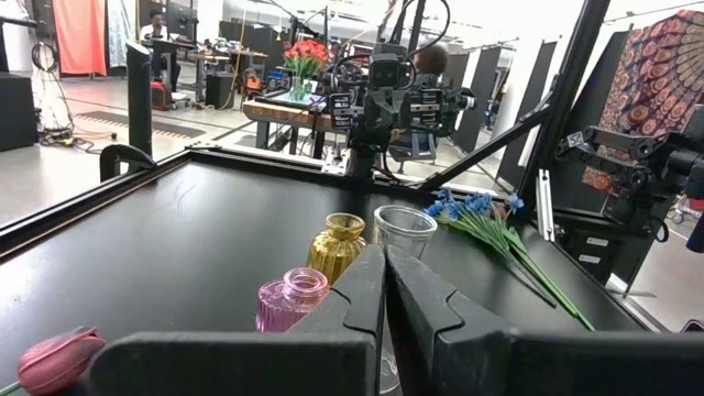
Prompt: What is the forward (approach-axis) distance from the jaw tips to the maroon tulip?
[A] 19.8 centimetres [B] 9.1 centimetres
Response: [B] 9.1 centimetres

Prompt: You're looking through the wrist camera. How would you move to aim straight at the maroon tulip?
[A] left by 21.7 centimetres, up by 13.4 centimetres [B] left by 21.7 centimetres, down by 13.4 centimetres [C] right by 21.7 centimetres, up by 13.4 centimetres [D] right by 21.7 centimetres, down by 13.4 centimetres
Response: [B] left by 21.7 centimetres, down by 13.4 centimetres

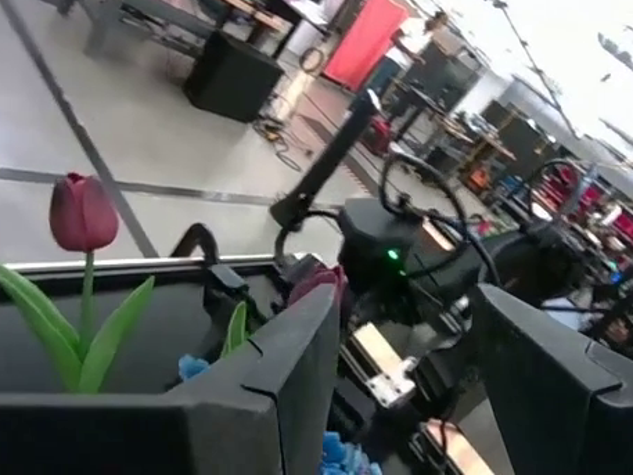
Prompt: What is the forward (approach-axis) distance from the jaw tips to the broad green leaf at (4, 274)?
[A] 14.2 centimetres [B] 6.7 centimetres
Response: [A] 14.2 centimetres

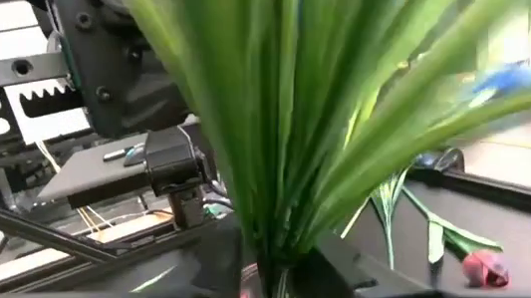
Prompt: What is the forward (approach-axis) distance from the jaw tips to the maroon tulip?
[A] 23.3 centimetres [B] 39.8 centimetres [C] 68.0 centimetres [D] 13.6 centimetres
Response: [D] 13.6 centimetres

